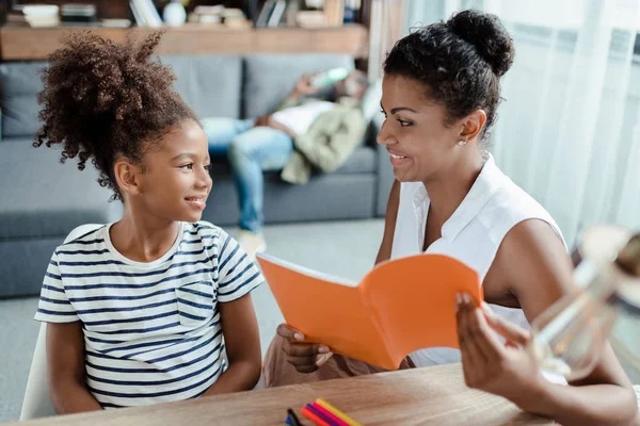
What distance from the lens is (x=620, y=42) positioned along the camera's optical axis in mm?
2041

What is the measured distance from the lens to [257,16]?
3.79m

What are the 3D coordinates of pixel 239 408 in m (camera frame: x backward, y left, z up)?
(-0.79, 0.10, -0.24)

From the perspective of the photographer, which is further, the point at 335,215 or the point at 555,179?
the point at 335,215

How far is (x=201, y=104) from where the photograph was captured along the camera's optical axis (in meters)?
3.32

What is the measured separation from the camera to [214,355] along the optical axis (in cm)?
110

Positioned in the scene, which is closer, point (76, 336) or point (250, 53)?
point (76, 336)

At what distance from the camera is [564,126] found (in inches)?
90.5

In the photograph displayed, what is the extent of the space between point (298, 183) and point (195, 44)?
1.14 m

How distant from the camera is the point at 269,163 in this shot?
2928mm

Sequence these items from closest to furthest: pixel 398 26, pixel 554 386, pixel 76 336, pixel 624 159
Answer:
pixel 554 386, pixel 76 336, pixel 624 159, pixel 398 26

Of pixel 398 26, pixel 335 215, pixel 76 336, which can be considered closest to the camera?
pixel 76 336

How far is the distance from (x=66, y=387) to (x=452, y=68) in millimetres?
821

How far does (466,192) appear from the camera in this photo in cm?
116

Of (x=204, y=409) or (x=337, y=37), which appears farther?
(x=337, y=37)

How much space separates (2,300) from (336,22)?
245 centimetres

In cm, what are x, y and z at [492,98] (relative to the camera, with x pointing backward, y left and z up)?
(-114, -31, 21)

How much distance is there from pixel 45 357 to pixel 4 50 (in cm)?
275

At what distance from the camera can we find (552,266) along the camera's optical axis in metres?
0.90

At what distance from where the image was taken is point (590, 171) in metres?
2.21

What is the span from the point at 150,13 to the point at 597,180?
2599 mm

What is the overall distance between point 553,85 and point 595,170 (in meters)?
0.42

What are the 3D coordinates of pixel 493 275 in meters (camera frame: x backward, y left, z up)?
(-1.02, -0.28, -0.10)
